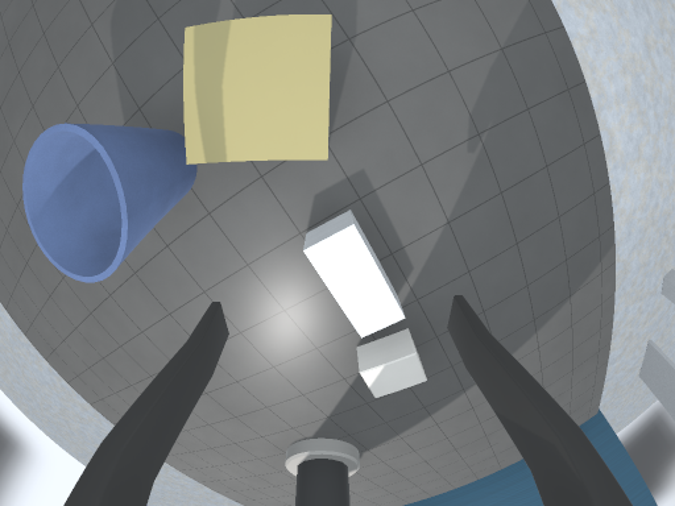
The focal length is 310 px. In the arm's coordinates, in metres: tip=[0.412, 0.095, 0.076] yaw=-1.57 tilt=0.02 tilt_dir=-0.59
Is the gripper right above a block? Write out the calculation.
Block: pixel (353, 274)
Going straight down, the gripper lands at: (335, 268)
Error right in the image ≈ 0.011 m
Error up in the image ≈ -0.004 m
Image right, in the arm's axes = (cos(yaw), sin(yaw)) = (cos(-1.57), sin(-1.57)) = (0.001, -1.000)
Image up, in the arm's axes = (-sin(yaw), cos(yaw)) = (1.000, 0.001)
Move = error right · image right + error up · image up = 0.011 · (0.001, -1.000) + (-0.004) · (1.000, 0.001) = (-0.004, -0.011) m
Target = tip + move = (0.412, 0.095) + (-0.004, -0.011) = (0.408, 0.084) m
Length of the move = √((-0.004)² + (-0.011)²) = 0.012 m
Lined up (within 0.02 m)? 0.012 < 0.02, so yes
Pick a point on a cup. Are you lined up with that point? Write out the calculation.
Cup: pixel (88, 196)
Going straight down, the gripper lands at: (335, 268)
Error right in the image ≈ -0.139 m
Error up in the image ≈ 0.061 m
Image right, in the arm's axes = (cos(yaw), sin(yaw)) = (cos(-1.57), sin(-1.57)) = (0.001, -1.000)
Image up, in the arm's axes = (-sin(yaw), cos(yaw)) = (1.000, 0.001)
Move = error right · image right + error up · image up = -0.139 · (0.001, -1.000) + 0.061 · (1.000, 0.001) = (0.061, 0.139) m
Target = tip + move = (0.412, 0.095) + (0.061, 0.139) = (0.473, 0.234) m
Length of the move = √(0.061² + 0.139²) = 0.152 m
Lined up (within 0.02 m)? 0.152 ≥ 0.02, so no
